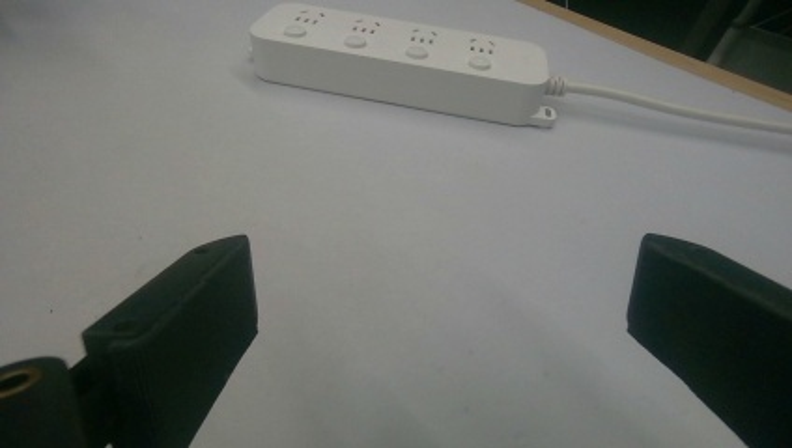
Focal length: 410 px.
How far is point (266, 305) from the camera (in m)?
0.167
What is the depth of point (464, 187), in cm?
23.1
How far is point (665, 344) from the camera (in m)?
0.084
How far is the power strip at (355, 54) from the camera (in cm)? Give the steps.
Real size ≈ 19.3 cm
Edge pixels: (251, 37), (544, 87)
Apparent size = sqrt((544 - 251)^2 + (87 - 37)^2) = 297 px
Depth = focal length * real size / apparent size = 410 * 19.3 / 297 = 26.6 cm
